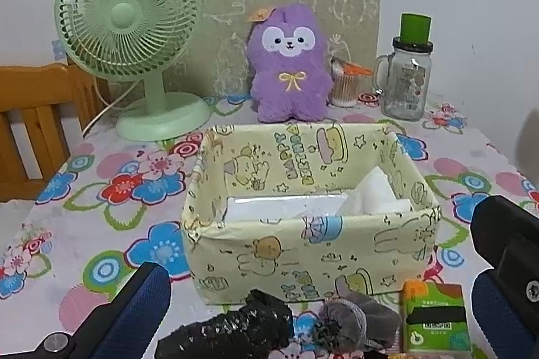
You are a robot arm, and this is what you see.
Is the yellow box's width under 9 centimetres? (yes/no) no
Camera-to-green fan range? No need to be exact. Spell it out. thirty-nine centimetres
